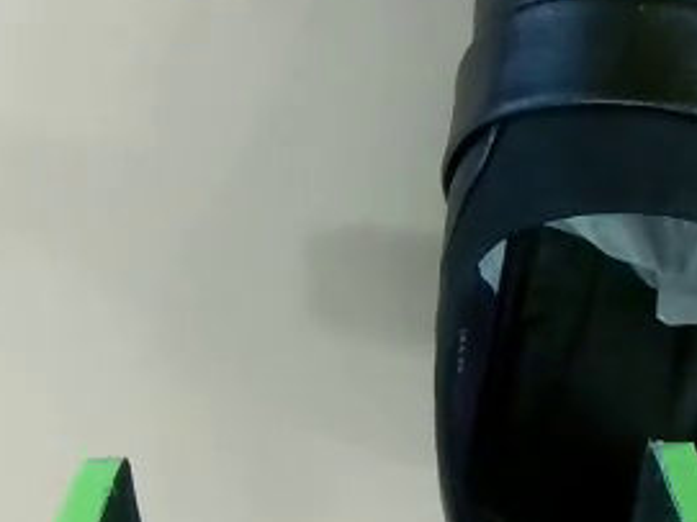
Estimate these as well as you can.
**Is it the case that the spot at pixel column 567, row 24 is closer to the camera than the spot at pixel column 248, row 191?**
yes

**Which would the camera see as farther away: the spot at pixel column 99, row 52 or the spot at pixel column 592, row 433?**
spot at pixel column 99, row 52

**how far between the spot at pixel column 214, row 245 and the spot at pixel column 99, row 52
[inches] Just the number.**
2.7

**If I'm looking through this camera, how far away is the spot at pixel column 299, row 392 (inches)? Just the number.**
11.3

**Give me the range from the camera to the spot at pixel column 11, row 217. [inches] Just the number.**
11.7

